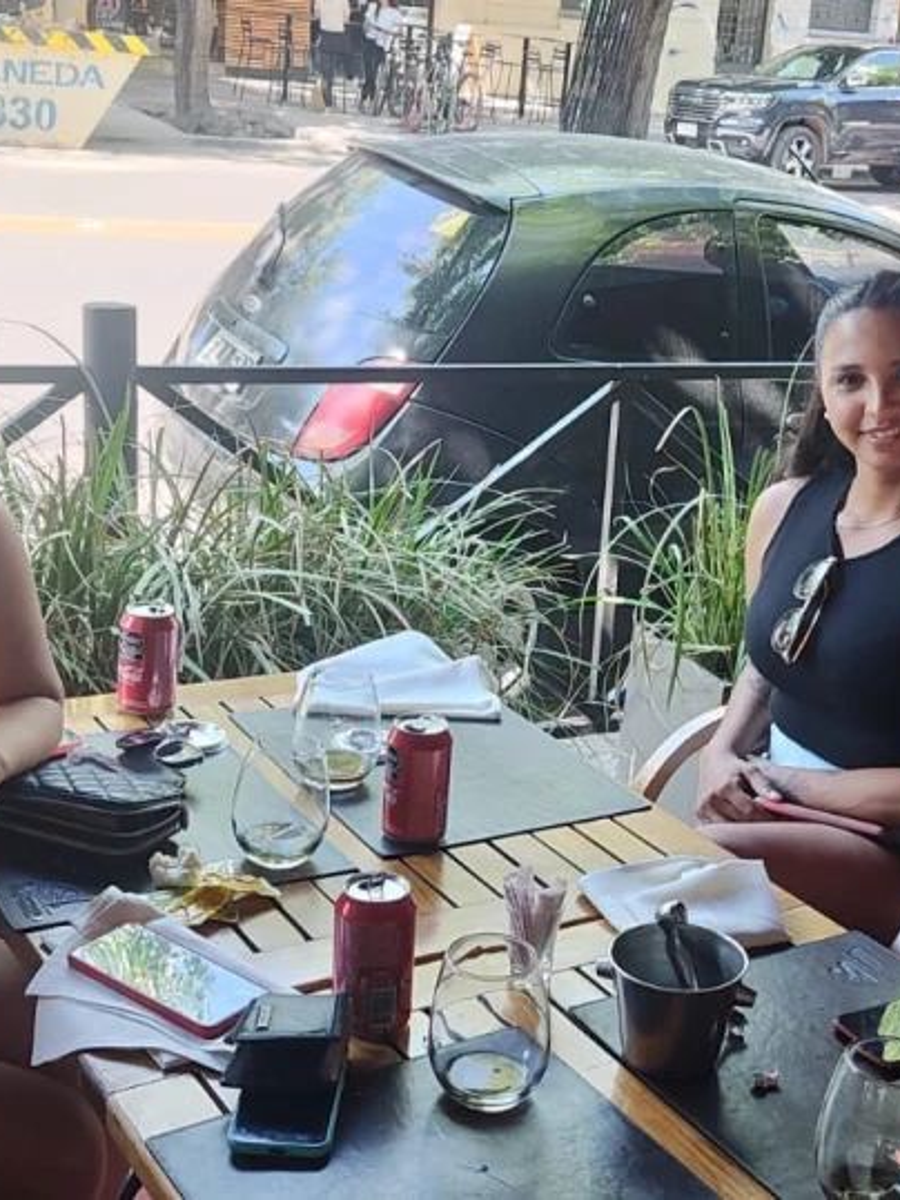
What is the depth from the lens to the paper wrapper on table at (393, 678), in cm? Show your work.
Edge pixels: (297, 677), (494, 686)
Physical size across the view: about 29.4 cm
Size in the image = sqrt((494 - 297)^2 + (686 - 677)^2) = 197 px
Focal length: about 1670 px
Depth = focal length * physical size / size in the image = 1670 * 29.4 / 197 = 249.2 cm
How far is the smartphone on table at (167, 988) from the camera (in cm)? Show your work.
Edge pixels: (90, 938), (240, 1020)
Physical size across the view: about 16.6 cm
Size in the image = sqrt((240 - 90)^2 + (1020 - 938)^2) = 171 px
Depth = focal length * physical size / size in the image = 1670 * 16.6 / 171 = 162.1 cm
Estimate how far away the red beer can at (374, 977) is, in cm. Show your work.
Edge pixels: (378, 871), (367, 1052)
Physical size across the view: about 16.4 cm
Size in the image = sqrt((378 - 367)^2 + (1052 - 871)^2) = 181 px
Depth = focal length * physical size / size in the image = 1670 * 16.4 / 181 = 151.3 cm
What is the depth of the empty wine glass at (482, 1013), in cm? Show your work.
Edge pixels: (489, 932), (489, 1115)
Physical size across the view: about 16.1 cm
Size in the image = 1115 - 932 = 183 px
Depth = focal length * physical size / size in the image = 1670 * 16.1 / 183 = 146.9 cm
